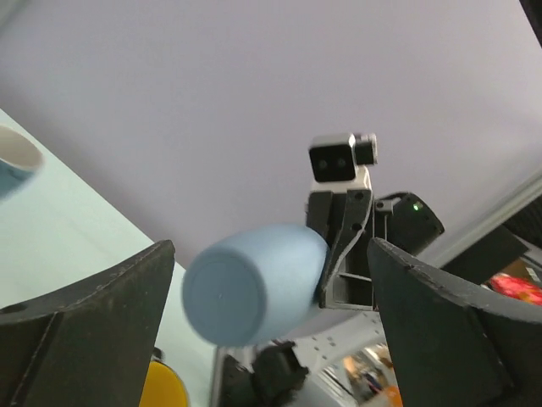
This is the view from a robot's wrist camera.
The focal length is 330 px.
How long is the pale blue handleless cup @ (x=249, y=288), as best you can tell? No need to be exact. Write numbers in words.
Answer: Nine centimetres
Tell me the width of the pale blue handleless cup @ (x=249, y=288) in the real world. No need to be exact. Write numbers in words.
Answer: Six centimetres
